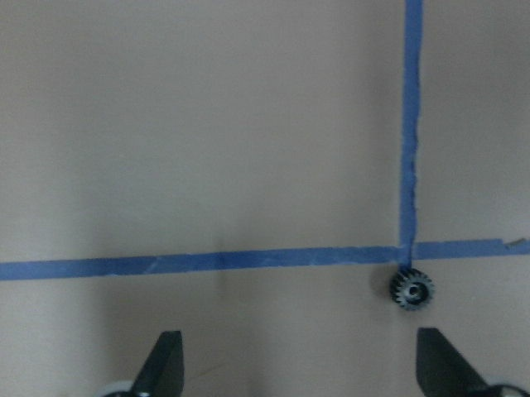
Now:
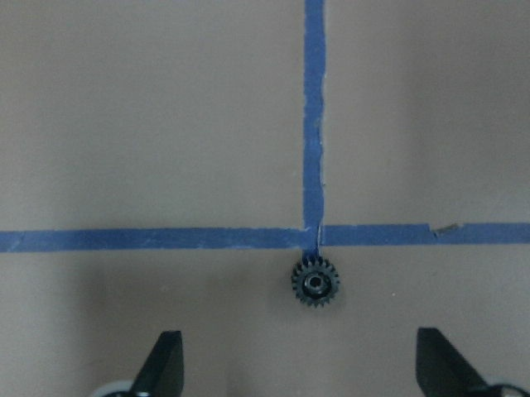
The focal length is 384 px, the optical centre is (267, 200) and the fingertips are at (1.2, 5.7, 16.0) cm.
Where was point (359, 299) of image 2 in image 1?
[448, 304]
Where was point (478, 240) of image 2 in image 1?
out of view
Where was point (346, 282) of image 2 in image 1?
[436, 289]
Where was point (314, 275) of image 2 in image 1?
[412, 285]
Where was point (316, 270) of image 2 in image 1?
[415, 281]
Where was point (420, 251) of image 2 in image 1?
[495, 262]
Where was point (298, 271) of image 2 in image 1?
[400, 282]
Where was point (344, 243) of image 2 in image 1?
[432, 257]
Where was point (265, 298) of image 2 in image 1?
[368, 305]
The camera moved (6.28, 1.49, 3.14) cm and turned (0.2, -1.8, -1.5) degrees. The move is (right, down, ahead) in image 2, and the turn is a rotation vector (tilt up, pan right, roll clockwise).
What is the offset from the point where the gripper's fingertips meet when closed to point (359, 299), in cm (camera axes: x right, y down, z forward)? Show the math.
Match in image 1: (448, 304)
Lens distortion: small
Corrected for the turn = (448, 304) rotated by (-0.2, 1.8, 1.5) degrees = (460, 312)
Parallax in x = 460 - 359 = 101 px
Pixels from centre = 460 - 267 = 193 px
Depth = (focal length * move right - pixels from centre * move ahead) / parallax = (384 * 6.28 - 193 * 3.14) / 101 = (2411.52 - 606.02) / 101 = 1805.5 / 101 = 17.9 cm
Right of the camera = (x - centre x) * depth / focal length = (359 - 267) * 17.9 / 384 = 4.3 cm
Down from the camera = (y - centre y) * depth / focal length = (299 - 200) * 17.9 / 384 = 4.6 cm
Offset = (right, down, depth) - fingertips = (4.3, 4.6, 17.9) - (1.2, 5.7, 16.0) = (3.1, -1.1, 1.9) cm
Would closing now pinch that exact spot? no
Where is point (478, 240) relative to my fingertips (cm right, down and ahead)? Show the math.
Match in image 1: out of view, so can't triangulate
Depth by eye ≈ 18.3 cm
Right of the camera = (x - centre x) * depth / focal length = (478 - 267) * 18.3 / 384 = 10.1 cm
Down from the camera = (y - centre y) * depth / focal length = (240 - 200) * 18.3 / 384 = 1.9 cm
Offset = (right, down, depth) - fingertips = (10.1, 1.9, 18.3) - (1.2, 5.7, 16.0) = (8.9, -3.8, 2.3) cm
Would closing now pinch that exact spot? no
